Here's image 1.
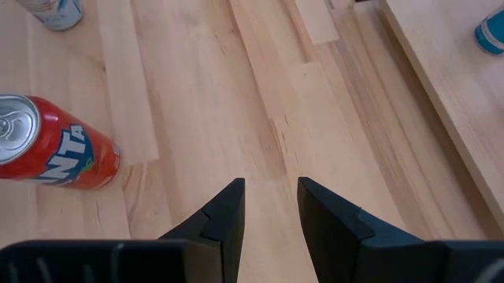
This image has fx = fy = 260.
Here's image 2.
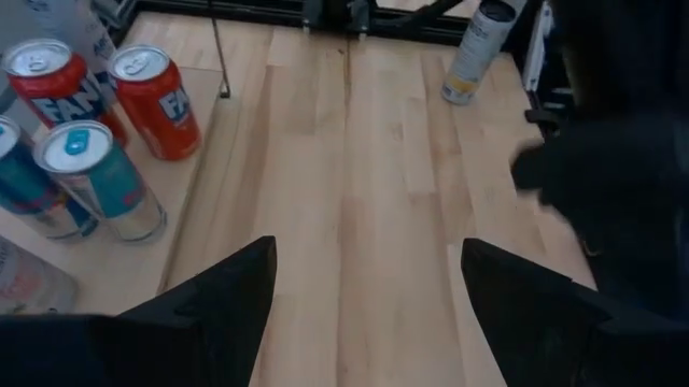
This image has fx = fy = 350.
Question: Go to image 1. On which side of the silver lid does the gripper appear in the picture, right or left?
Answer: right

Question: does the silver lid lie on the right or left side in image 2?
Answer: left

